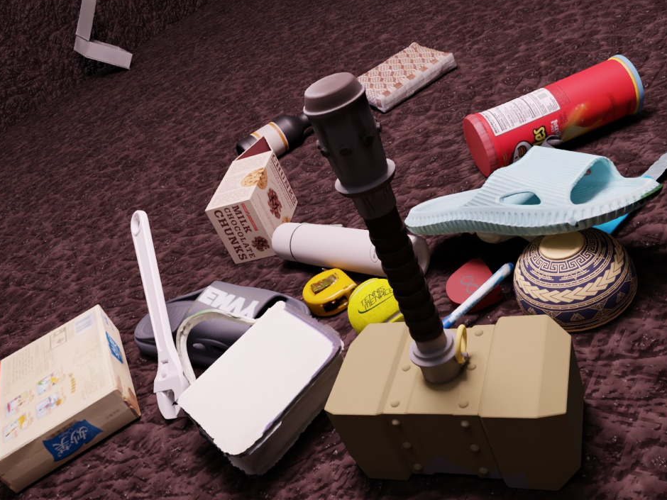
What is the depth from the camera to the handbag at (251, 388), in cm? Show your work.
Edge pixels: (209, 441), (327, 325)
True span across the view ≈ 16.6 cm
Span in pixels = √((327 - 209)² + (441 - 325)²) = 165 px
Focal length ≈ 650 px
Depth = focal length · true span / span in pixels = 650 · 16.6 / 165 = 65.4 cm
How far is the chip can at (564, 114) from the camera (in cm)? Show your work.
Edge pixels: (469, 149), (639, 76)
True span across the view ≈ 24.3 cm
Span in pixels = √((639 - 469)² + (149 - 76)²) = 185 px
Depth = focal length · true span / span in pixels = 650 · 24.3 / 185 = 85.4 cm
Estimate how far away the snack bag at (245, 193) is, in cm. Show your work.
Edge pixels: (226, 170), (275, 254)
True span across the view ≈ 14.6 cm
Span in pixels = √((275 - 226)² + (254 - 170)²) = 97 px
Depth = focal length · true span / span in pixels = 650 · 14.6 / 97 = 97.8 cm
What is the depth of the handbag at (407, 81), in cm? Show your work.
Edge pixels: (369, 104), (451, 53)
True span across the view ≈ 18.2 cm
Span in pixels = √((451 - 369)² + (104 - 53)²) = 97 px
Depth = focal length · true span / span in pixels = 650 · 18.2 / 97 = 122.0 cm
